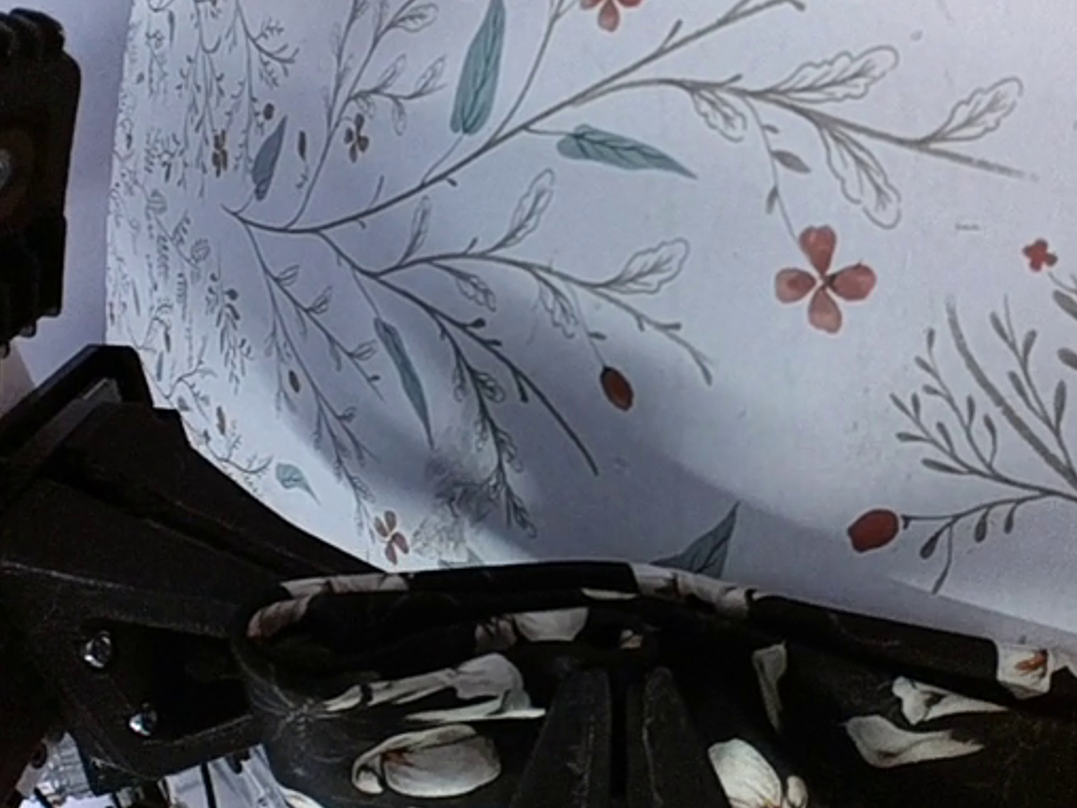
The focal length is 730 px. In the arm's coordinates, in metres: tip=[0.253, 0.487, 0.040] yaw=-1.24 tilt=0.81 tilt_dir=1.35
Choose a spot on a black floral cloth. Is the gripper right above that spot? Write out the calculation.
Black floral cloth: pixel (571, 700)
Spot straight below the gripper: (677, 661)
Offset right in the picture: about 0.004 m
Offset up in the picture: about 0.007 m, ignoring height (the point only appears below the landing spot because of the viewpoint)
Picture right, in the arm's axes = (cos(yaw), sin(yaw)) = (cos(-1.24), sin(-1.24)) = (0.325, -0.946)
Picture up, in the arm's axes = (-sin(yaw), cos(yaw)) = (0.946, 0.325)
Move = offset right * picture right + offset up * picture up = 0.004 * (0.325, -0.946) + 0.007 * (0.946, 0.325) = (0.008, -0.002) m
Goal = tip + move = (0.253, 0.487) + (0.008, -0.002) = (0.261, 0.485) m
Distance to move = sqrt(0.008^2 + (-0.002)^2) = 0.008 m
Lined up (within 0.02 m)? 0.008 < 0.02, so yes
